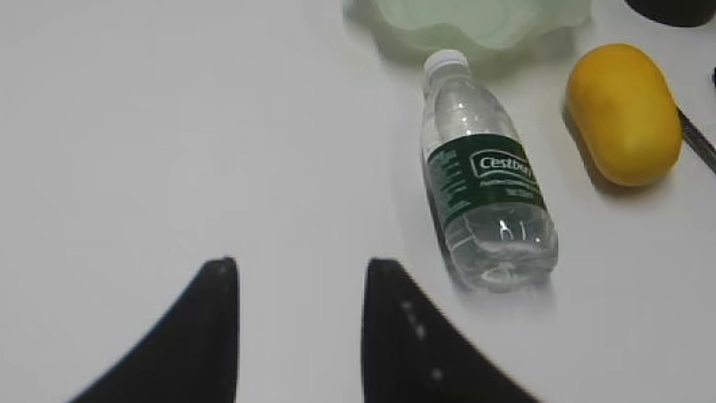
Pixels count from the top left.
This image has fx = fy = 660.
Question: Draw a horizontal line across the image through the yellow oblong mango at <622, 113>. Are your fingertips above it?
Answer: no

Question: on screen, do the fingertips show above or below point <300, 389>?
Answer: above

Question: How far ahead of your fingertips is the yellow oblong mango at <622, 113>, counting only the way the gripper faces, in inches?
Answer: 12 inches

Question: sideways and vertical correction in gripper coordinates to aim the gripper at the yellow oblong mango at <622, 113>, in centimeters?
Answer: 21 centimeters right, 7 centimeters down

